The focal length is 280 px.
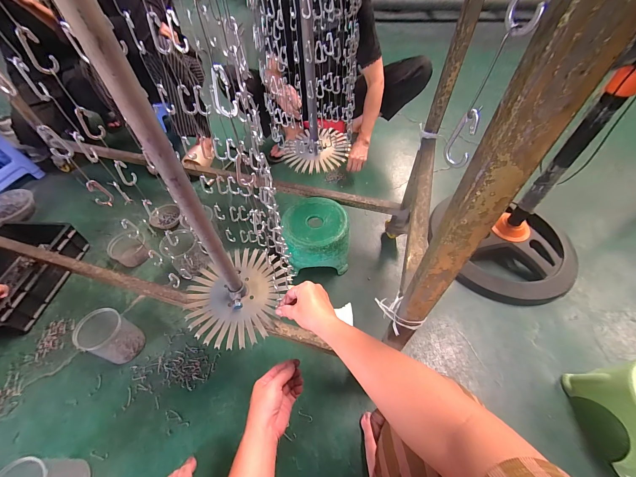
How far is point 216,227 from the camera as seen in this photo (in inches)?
22.02

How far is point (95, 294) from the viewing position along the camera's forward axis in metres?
0.881

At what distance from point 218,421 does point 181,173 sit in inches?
25.42

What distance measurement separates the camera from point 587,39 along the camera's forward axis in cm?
11.8

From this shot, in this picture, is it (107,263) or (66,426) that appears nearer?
(66,426)

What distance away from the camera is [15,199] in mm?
1116

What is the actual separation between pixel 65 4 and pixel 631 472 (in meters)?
1.146

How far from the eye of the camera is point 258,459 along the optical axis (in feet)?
1.195

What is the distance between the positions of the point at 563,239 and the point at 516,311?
34.2 centimetres

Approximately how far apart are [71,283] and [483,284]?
132.4 centimetres

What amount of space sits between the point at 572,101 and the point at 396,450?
400 mm

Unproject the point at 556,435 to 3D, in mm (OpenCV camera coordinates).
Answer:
(563, 465, 648)

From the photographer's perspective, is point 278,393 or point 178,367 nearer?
point 278,393

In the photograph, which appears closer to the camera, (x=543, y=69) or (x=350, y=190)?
(x=543, y=69)

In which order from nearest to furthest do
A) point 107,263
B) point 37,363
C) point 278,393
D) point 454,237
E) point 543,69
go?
point 543,69
point 454,237
point 278,393
point 37,363
point 107,263

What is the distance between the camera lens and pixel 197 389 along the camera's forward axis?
0.712m

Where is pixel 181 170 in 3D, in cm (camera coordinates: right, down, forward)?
(-15.3, -7.6, 30.9)

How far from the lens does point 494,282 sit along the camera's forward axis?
0.856 metres

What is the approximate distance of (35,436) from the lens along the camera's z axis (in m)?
0.650

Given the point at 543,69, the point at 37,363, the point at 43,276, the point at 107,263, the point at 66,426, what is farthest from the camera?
the point at 107,263

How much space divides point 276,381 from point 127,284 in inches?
20.55

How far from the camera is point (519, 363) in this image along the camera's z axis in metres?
0.732

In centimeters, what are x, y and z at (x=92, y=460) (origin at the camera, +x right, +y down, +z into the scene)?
(-51.1, 50.2, 62.4)
